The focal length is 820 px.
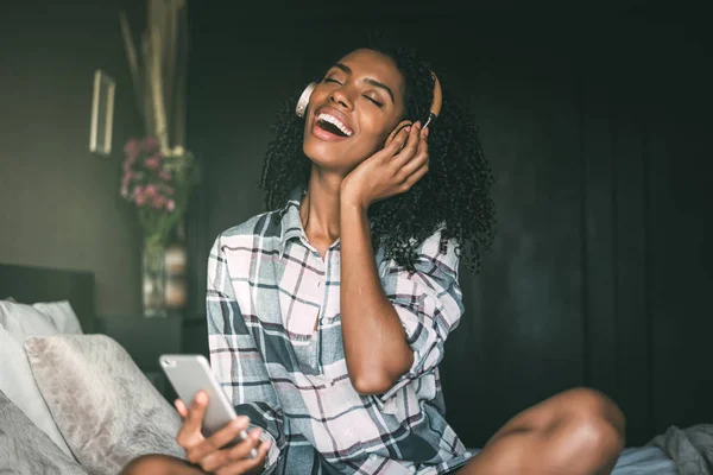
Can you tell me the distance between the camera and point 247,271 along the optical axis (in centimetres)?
167

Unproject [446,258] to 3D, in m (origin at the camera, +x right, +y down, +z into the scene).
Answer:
(0.18, 0.04, 1.68)

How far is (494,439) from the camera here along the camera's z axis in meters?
1.41

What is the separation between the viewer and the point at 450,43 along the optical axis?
4.08 metres

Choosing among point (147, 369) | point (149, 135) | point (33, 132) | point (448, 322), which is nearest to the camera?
point (448, 322)

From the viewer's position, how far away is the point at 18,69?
8.10 ft

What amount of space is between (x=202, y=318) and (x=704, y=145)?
2.48 meters

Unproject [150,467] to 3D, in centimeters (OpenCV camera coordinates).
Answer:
(-31, 34, 122)

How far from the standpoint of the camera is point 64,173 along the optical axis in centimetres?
284

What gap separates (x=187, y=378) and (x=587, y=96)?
3316 millimetres

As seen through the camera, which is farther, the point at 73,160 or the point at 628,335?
the point at 628,335

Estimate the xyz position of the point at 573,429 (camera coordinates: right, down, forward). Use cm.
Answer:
(35, 31, 133)

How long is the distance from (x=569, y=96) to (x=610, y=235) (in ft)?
2.32

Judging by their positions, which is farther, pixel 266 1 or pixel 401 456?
pixel 266 1

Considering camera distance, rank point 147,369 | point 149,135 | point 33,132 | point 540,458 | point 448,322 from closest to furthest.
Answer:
point 540,458, point 448,322, point 33,132, point 147,369, point 149,135

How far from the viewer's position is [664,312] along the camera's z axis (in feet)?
12.8

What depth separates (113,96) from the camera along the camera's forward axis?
334cm

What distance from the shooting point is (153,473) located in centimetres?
122

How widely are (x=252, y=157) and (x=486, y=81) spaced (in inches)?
48.4

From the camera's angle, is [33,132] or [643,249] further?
[643,249]

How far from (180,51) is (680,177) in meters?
2.46

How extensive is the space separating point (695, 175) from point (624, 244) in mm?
467

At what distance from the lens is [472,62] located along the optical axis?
4.07 metres
